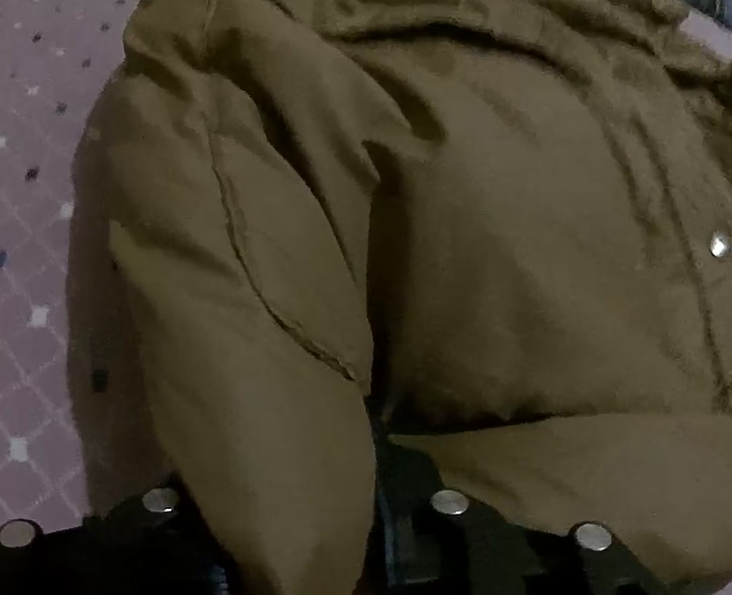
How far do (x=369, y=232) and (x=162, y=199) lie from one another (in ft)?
0.185

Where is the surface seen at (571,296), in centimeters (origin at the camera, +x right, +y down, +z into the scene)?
(5.9, 0.0, 12.8)

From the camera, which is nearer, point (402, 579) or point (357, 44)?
point (402, 579)

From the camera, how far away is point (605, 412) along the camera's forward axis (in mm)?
123

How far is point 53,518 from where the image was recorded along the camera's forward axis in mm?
112

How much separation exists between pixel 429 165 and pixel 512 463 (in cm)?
8.0

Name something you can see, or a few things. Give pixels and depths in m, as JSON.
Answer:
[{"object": "large olive-brown padded jacket", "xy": [498, 202], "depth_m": 0.128}]

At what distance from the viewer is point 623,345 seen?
13.1 centimetres

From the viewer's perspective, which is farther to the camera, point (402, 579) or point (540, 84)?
point (540, 84)

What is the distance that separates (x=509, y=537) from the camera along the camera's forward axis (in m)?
0.070

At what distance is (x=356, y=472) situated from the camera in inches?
3.34

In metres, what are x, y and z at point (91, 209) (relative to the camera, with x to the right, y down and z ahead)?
(-0.110, -0.036, 0.170)

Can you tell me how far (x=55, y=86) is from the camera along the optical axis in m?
0.210

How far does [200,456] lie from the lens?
0.075 m

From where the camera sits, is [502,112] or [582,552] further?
[502,112]

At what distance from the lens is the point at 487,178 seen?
130 mm

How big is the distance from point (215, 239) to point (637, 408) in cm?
12.5

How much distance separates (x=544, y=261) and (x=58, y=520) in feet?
0.531
